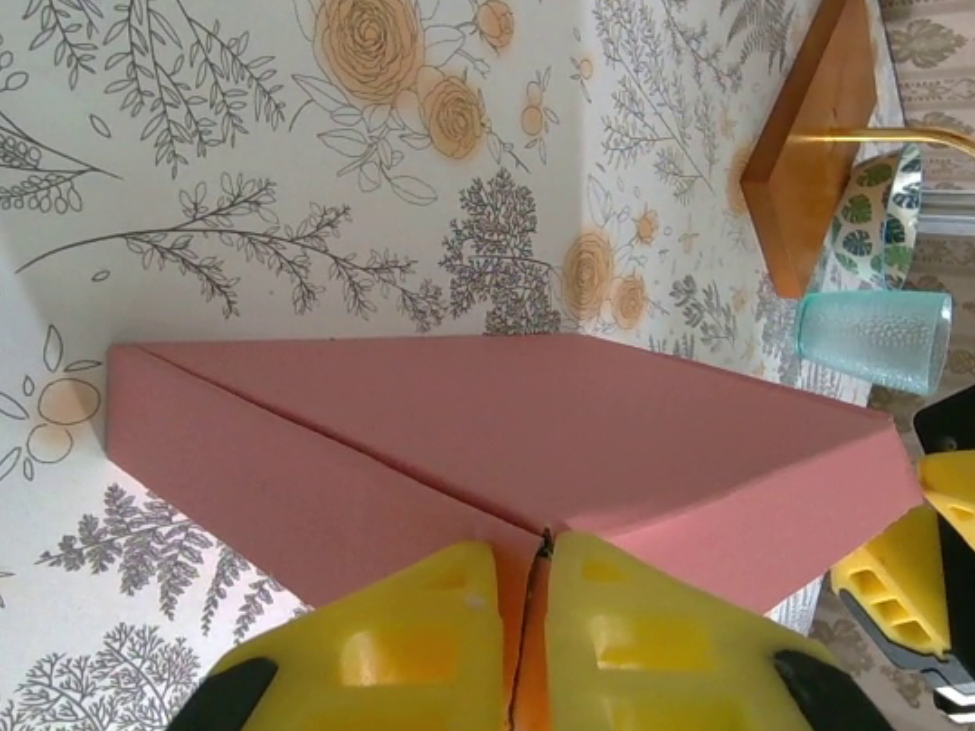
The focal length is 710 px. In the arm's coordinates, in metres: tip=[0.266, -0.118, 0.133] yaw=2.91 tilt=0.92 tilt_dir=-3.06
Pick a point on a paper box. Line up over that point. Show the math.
Paper box: pixel (337, 460)
Going straight down, the gripper lands at: (368, 508)
Error right in the image ≈ -0.002 m
Error up in the image ≈ 0.008 m
Image right, in the arm's axes = (cos(yaw), sin(yaw)) = (cos(2.91), sin(2.91)) = (-0.973, 0.230)
Image up, in the arm's axes = (-sin(yaw), cos(yaw)) = (-0.230, -0.973)
Move = error right × image right + error up × image up = -0.002 × (-0.973, 0.230) + 0.008 × (-0.230, -0.973) = (0.000, -0.008) m
New position = tip + move = (0.266, -0.118) + (0.000, -0.008) = (0.266, -0.126) m
Distance to move = √(0.000² + (-0.008)²) = 0.008 m
Lined up to begin with (within 0.02 m)? 0.008 < 0.02, so yes
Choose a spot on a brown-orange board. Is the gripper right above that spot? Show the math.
Brown-orange board: pixel (791, 180)
Going straight down, the gripper lands at: (368, 508)
Error right in the image ≈ 0.409 m
Error up in the image ≈ 0.045 m
Image right, in the arm's axes = (cos(yaw), sin(yaw)) = (cos(2.91), sin(2.91)) = (-0.973, 0.230)
Image up, in the arm's axes = (-sin(yaw), cos(yaw)) = (-0.230, -0.973)
Move = error right × image right + error up × image up = 0.409 × (-0.973, 0.230) + 0.045 × (-0.230, -0.973) = (-0.408, 0.050) m
New position = tip + move = (0.266, -0.118) + (-0.408, 0.050) = (-0.142, -0.068) m
Distance to move = √((-0.408)² + 0.050²) = 0.411 m
Lined up (within 0.02 m)? 0.411 ≥ 0.02, so no
